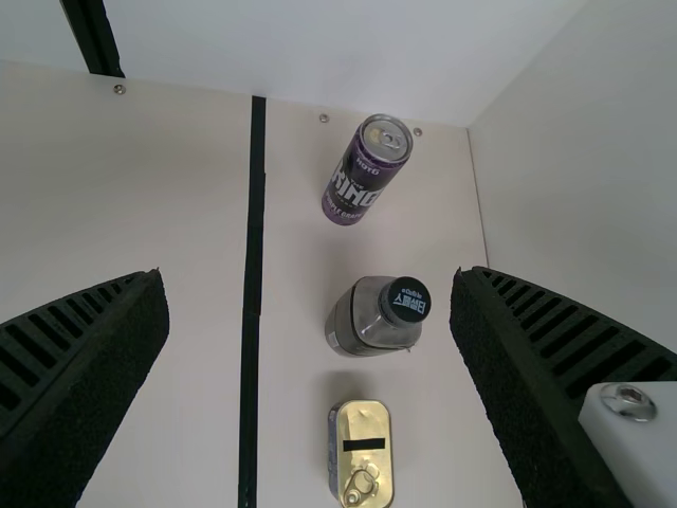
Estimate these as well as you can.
How wide does the can at x=379, y=148 measure? (in centimeters) Digits only.
5.1

So how far away from us is the can at x=379, y=148 in this picture? (in centimeters) Digits only.
39.2

